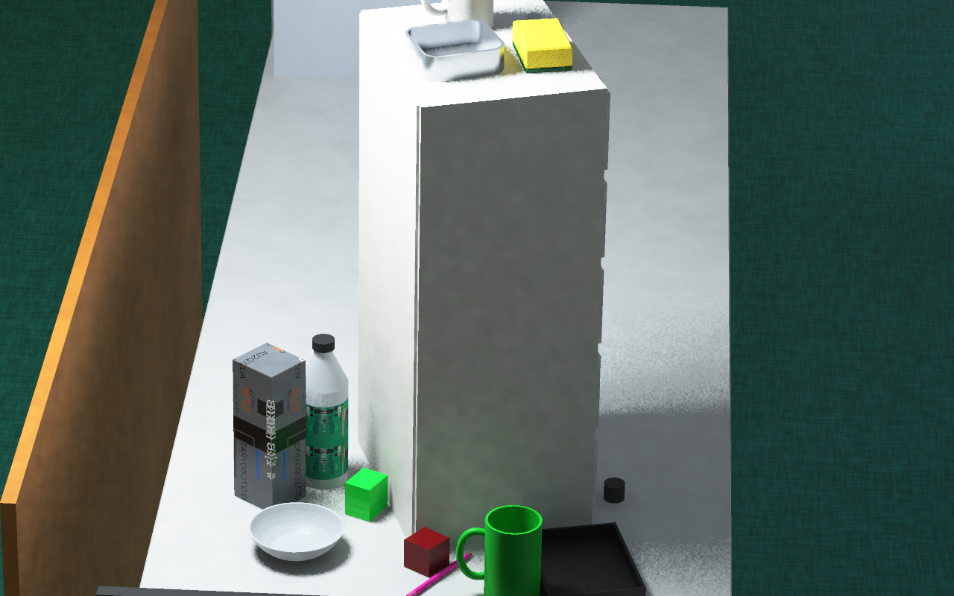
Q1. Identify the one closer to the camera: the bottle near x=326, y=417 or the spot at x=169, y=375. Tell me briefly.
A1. Closer: the bottle near x=326, y=417

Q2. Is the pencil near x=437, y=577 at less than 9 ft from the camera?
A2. No.

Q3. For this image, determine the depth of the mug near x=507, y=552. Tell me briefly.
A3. Approximately 16.8 ft.

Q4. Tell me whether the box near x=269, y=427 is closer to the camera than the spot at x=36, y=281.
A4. Yes.

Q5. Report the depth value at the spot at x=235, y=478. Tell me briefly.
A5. 17.6 ft, roughly.

